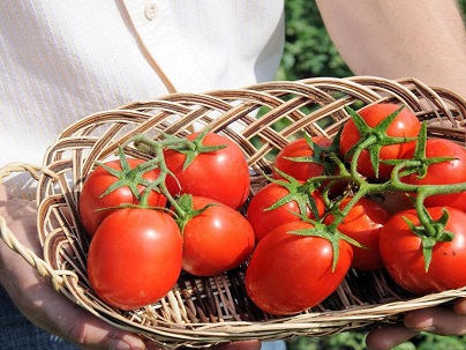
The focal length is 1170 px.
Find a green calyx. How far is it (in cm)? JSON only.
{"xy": [374, 138], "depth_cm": 79.3}
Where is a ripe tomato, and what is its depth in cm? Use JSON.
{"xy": [294, 269], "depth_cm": 75.1}
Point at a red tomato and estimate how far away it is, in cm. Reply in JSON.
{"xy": [444, 254], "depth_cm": 75.4}
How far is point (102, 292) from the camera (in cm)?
74.6
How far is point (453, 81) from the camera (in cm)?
95.1
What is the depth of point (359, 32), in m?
1.000
